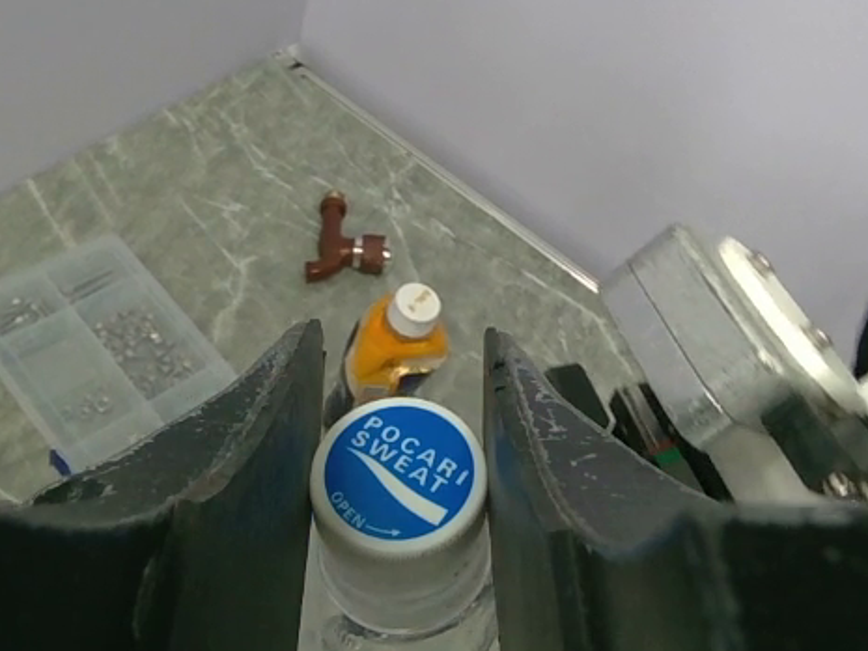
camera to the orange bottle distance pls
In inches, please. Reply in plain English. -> Looks like 20.2 in.
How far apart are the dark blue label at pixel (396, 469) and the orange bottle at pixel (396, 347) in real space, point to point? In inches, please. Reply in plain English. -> My estimate is 15.1 in.
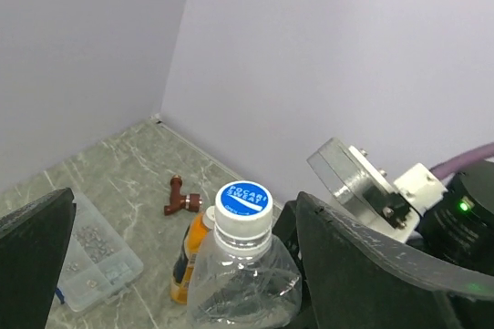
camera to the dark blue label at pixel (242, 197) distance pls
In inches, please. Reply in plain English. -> Looks like 7.9 in.
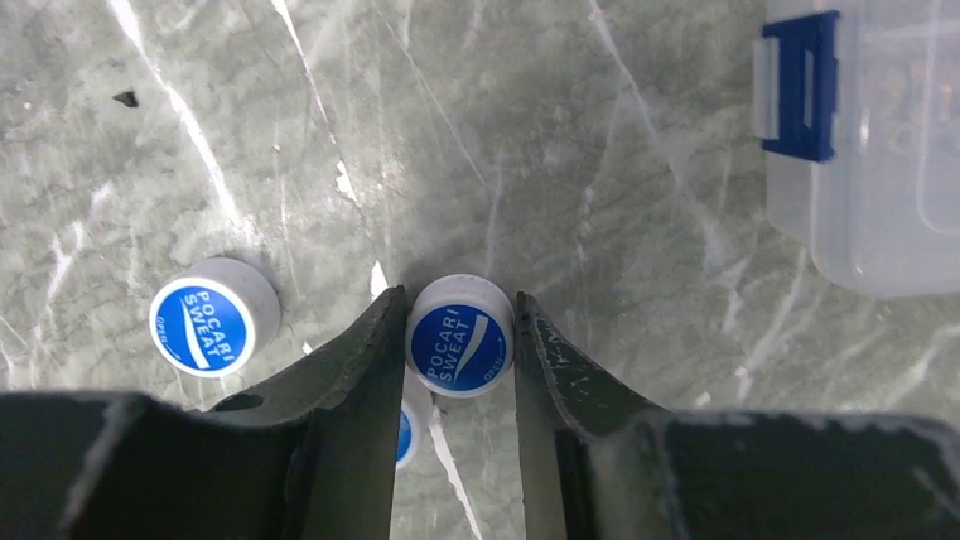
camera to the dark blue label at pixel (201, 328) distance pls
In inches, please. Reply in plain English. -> Looks like 5.7 in.
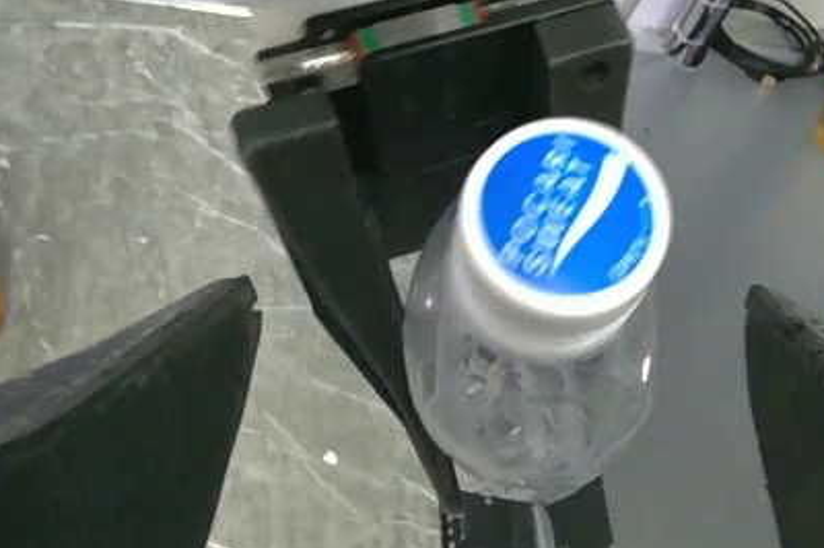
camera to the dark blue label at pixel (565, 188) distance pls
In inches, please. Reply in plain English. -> Looks like 4.9 in.
